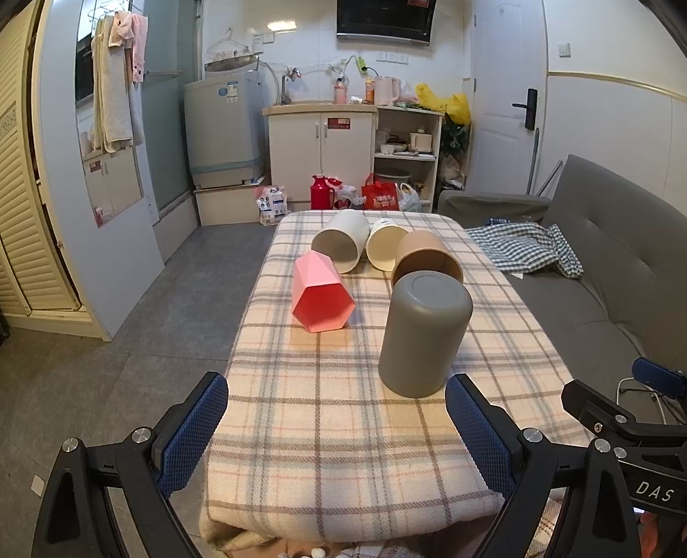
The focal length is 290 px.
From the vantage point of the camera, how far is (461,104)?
1.686m

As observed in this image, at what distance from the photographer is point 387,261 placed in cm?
42.7

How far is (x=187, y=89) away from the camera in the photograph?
1358mm

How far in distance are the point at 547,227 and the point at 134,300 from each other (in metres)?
1.940

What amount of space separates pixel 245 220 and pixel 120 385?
4.672 feet

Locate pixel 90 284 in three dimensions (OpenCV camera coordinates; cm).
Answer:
(-100.3, 0.2, 80.4)

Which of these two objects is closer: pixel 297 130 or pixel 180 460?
pixel 180 460

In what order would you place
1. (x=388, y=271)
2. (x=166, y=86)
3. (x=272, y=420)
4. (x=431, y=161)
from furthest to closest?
1. (x=431, y=161)
2. (x=166, y=86)
3. (x=388, y=271)
4. (x=272, y=420)

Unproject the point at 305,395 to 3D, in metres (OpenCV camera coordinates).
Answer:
(-0.034, 0.107, 0.245)

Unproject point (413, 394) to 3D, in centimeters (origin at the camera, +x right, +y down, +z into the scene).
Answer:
(6.6, 10.6, 24.4)

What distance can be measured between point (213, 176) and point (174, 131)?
1.434 ft

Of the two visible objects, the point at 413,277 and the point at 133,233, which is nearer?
the point at 413,277

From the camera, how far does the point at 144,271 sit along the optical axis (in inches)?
47.81

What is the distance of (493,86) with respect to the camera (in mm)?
1430

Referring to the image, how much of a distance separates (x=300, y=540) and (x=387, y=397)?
0.494 ft

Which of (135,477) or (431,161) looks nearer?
(135,477)

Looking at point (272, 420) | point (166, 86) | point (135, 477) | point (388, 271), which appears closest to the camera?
point (135, 477)

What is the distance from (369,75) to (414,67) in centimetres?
36.8

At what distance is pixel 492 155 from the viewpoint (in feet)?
5.379

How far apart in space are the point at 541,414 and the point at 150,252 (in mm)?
1644

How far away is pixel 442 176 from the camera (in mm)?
2101

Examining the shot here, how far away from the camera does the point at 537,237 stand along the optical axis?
3.012ft

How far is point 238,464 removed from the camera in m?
0.181
